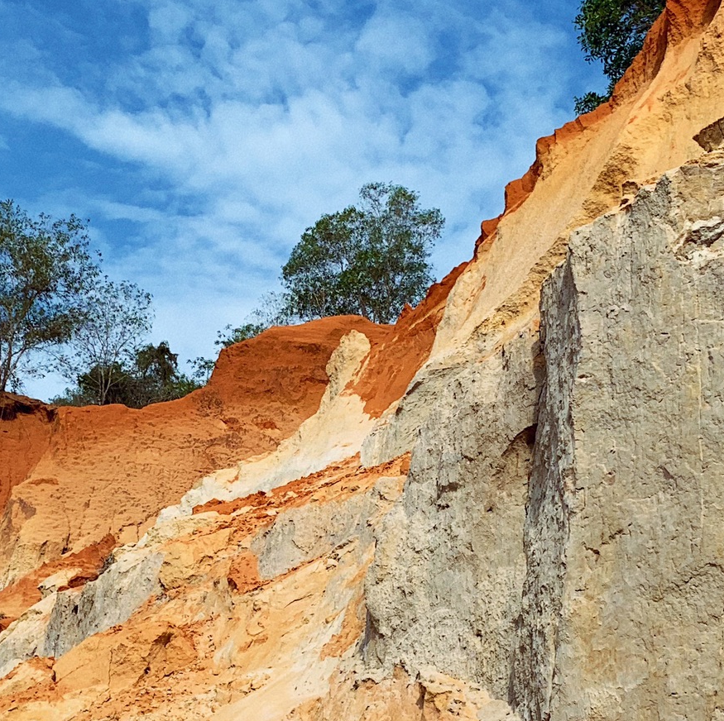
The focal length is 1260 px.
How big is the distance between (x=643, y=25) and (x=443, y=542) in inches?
733

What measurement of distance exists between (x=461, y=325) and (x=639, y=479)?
9149 millimetres

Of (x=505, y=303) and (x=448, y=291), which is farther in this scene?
(x=448, y=291)

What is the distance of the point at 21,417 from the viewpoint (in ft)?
110

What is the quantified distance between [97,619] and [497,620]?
7.56 metres

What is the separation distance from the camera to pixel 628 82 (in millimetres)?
17332

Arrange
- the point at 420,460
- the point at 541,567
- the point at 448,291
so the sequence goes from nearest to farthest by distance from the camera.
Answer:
the point at 541,567 < the point at 420,460 < the point at 448,291

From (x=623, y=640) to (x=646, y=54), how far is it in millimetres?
11206

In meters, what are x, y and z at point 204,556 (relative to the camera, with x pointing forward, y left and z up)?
(14.91, 1.87, -2.32)

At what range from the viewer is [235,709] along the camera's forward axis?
11340mm

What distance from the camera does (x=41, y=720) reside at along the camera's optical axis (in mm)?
13237

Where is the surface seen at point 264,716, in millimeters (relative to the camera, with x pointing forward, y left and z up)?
(10862, 847, -3036)

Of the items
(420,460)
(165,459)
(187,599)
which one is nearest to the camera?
(420,460)

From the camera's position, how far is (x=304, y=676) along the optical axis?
1113 centimetres

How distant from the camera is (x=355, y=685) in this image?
988 cm

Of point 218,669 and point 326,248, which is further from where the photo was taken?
point 326,248

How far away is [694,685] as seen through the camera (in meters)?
7.08

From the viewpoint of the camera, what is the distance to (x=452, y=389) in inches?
426

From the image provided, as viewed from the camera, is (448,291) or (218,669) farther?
(448,291)

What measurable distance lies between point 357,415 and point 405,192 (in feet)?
60.6

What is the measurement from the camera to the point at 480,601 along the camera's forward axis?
30.4 ft

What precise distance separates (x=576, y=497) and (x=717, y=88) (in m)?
7.70

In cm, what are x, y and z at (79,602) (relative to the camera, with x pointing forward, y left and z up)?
(1588, 359, -309)
